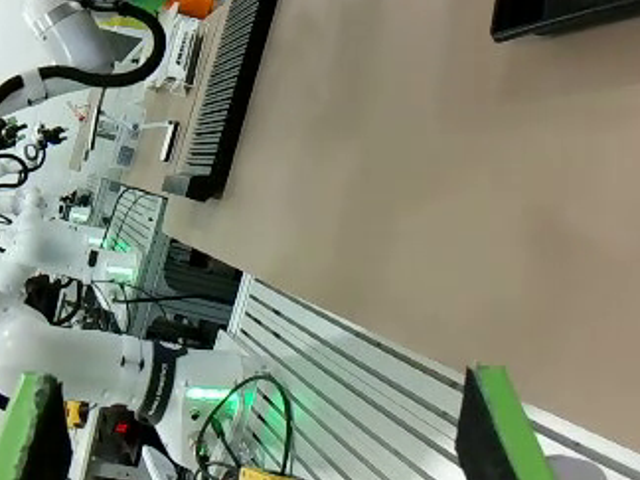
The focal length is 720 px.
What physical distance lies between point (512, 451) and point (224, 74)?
0.97 meters

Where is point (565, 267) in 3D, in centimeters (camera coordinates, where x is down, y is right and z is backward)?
(1.5, 12.4, -34.7)

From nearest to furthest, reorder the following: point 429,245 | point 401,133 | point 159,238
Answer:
1. point 429,245
2. point 401,133
3. point 159,238

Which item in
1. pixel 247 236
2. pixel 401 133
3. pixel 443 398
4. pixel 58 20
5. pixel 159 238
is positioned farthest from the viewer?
pixel 159 238

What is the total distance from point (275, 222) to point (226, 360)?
428 millimetres

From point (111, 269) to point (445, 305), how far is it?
1.91 meters

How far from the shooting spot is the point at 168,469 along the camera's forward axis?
1192 millimetres

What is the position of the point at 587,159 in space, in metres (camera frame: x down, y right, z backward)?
(-0.040, 0.138, -0.348)

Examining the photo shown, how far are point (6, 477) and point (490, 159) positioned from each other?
0.37 m

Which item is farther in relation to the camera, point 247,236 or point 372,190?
point 247,236

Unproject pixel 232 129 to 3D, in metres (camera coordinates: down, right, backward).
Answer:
(-0.147, -0.116, -0.937)

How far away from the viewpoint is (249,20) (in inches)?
37.52

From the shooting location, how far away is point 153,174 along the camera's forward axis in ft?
7.49

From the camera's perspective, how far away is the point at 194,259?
2289mm

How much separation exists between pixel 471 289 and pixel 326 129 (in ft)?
1.01

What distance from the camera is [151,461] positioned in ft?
3.98

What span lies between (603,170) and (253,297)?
0.86 m

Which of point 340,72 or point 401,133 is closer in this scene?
point 401,133

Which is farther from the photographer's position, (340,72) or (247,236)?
(247,236)

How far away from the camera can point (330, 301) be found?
0.58 m

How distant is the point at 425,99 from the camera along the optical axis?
519mm

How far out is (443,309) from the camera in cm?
43.5

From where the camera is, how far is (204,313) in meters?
2.21
